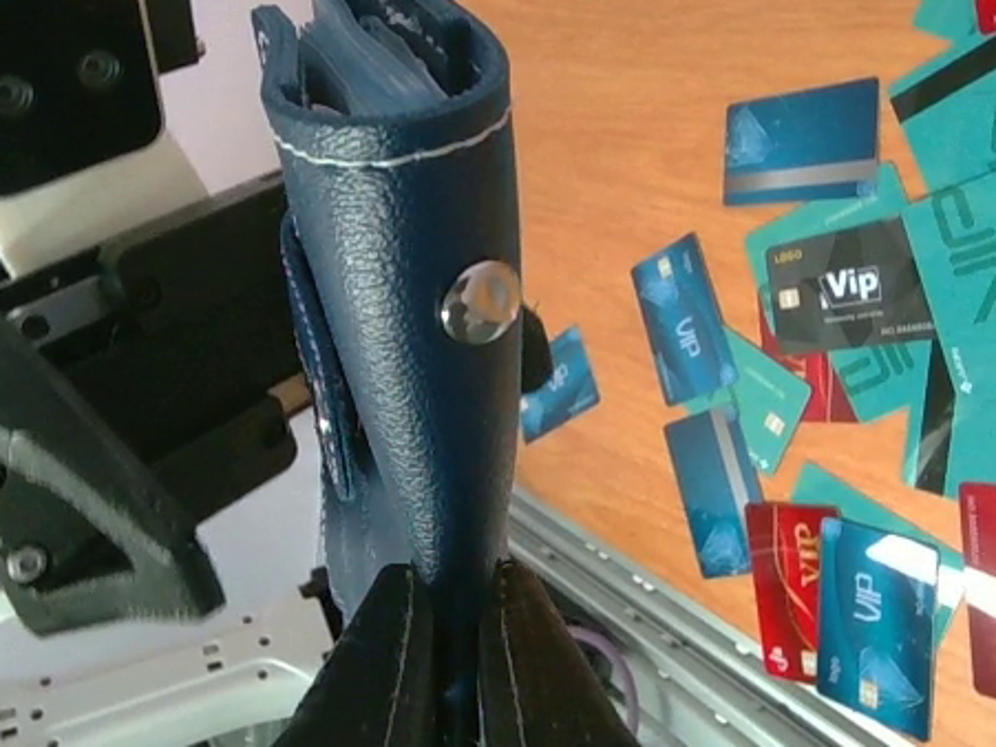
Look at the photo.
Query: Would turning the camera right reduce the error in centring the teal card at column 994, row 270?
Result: yes
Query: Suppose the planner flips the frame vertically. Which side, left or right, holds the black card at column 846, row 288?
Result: right
